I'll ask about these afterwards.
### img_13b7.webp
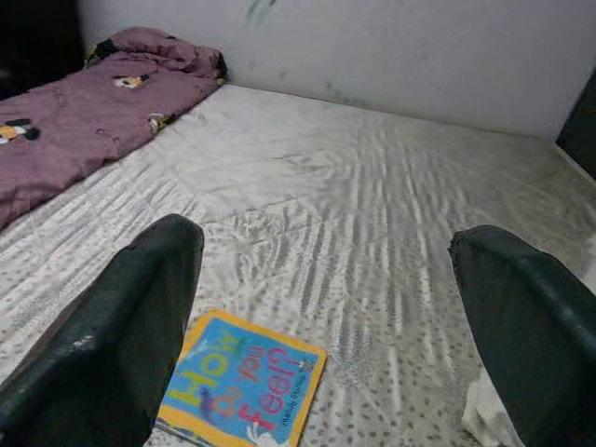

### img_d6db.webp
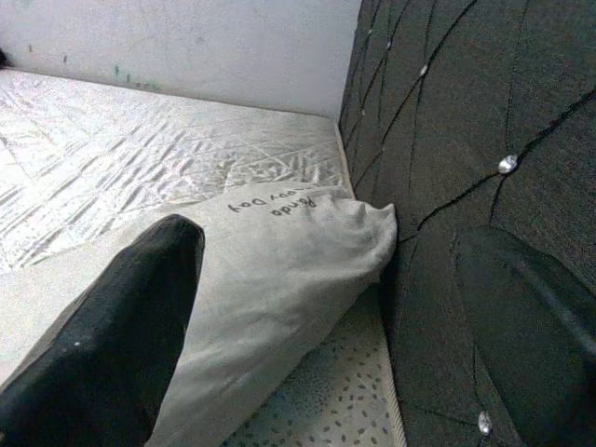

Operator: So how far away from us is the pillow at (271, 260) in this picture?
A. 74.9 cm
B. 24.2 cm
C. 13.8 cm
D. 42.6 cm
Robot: D. 42.6 cm
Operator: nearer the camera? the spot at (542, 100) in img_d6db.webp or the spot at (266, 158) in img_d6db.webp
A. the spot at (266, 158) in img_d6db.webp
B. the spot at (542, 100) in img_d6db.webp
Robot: B. the spot at (542, 100) in img_d6db.webp
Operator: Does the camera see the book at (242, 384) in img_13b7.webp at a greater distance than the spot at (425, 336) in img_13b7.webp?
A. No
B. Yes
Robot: A. No
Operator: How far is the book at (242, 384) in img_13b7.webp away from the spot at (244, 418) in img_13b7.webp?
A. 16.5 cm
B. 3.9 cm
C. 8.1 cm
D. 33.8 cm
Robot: B. 3.9 cm
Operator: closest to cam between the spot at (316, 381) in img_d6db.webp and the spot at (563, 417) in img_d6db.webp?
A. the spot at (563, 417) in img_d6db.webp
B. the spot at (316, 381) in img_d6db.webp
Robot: A. the spot at (563, 417) in img_d6db.webp
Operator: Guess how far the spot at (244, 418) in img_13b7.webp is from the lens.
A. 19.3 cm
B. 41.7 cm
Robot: B. 41.7 cm
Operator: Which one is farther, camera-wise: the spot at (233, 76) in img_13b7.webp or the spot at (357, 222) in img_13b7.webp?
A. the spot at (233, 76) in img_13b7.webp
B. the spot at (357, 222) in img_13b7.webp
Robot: A. the spot at (233, 76) in img_13b7.webp
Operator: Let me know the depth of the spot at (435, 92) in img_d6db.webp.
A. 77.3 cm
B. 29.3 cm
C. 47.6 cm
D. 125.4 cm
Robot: C. 47.6 cm
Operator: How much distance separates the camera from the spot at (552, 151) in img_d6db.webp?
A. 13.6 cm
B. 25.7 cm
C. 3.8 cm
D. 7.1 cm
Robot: B. 25.7 cm
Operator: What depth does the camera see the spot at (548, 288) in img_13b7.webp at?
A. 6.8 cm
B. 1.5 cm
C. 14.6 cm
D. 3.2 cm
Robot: A. 6.8 cm
